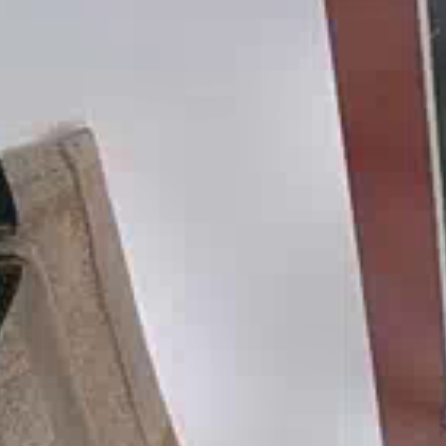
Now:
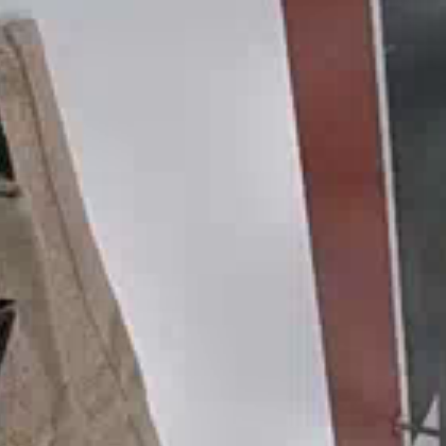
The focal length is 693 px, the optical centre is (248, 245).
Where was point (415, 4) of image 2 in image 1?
out of view
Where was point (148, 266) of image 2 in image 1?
[184, 347]
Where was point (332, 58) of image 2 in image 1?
[377, 46]
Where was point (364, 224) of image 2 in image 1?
[411, 214]
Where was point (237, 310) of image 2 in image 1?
[284, 376]
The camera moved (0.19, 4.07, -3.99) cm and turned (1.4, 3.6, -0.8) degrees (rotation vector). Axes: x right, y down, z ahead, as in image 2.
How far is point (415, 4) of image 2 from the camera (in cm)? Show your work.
Same point in image 1: out of view, so can't triangulate
Depth by eye ≈ 332.2 cm
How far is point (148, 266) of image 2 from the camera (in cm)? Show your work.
Same point in image 1: (184, 347)
Lens distortion: small
With the camera's turn undone = (184, 347) rotated by (-1.4, -3.6, 0.8) degrees = (138, 364)
Shift in y = 364 - 266 = 98 px
Pixels from centre = 364 - 245 = 119 px
Depth = (focal length · move down - pixels from centre · move ahead) / shift = (693 · 4.07 - 119 · (-3.99)) / 98 = (2820.51 - (-474.81)) / 98 = 3295.32 / 98 = 33.6 cm
